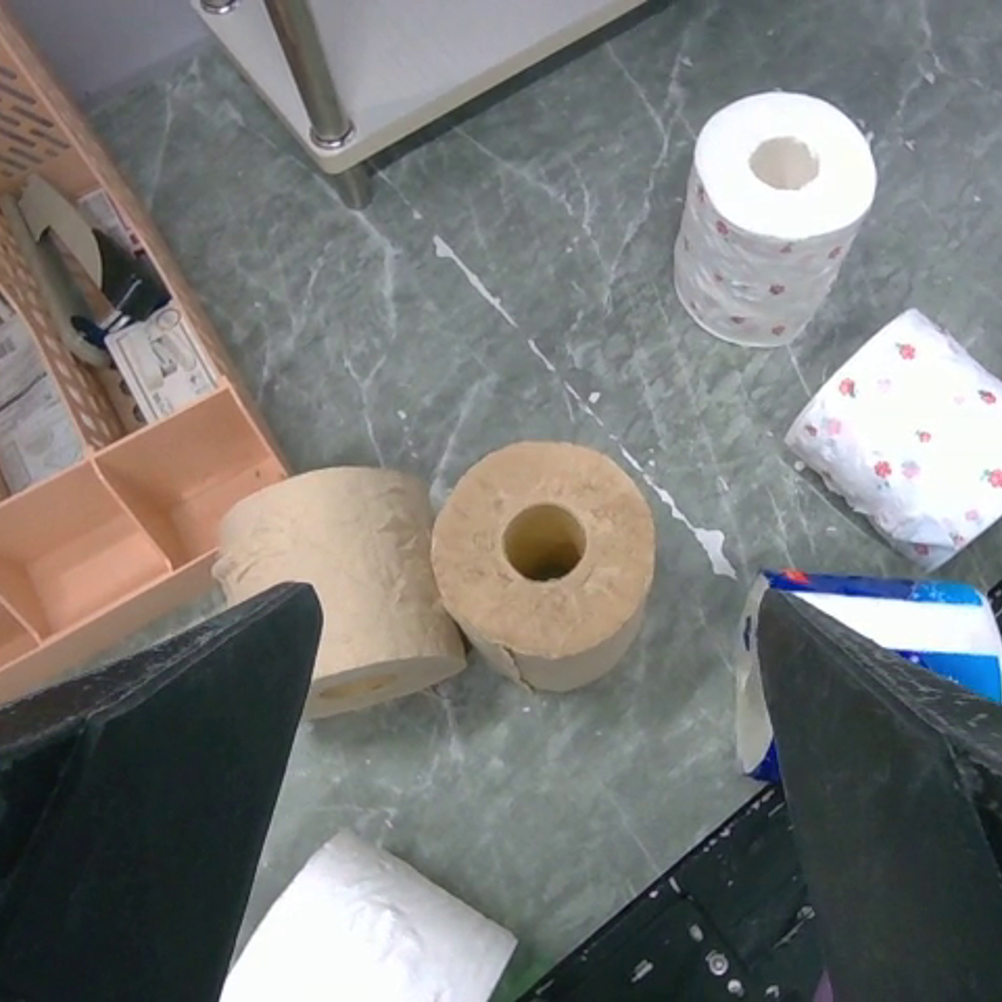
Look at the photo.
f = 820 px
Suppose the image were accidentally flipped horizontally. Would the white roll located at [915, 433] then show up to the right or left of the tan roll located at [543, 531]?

Left

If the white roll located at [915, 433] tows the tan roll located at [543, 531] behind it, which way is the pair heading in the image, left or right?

Right

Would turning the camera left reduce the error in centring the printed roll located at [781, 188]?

No

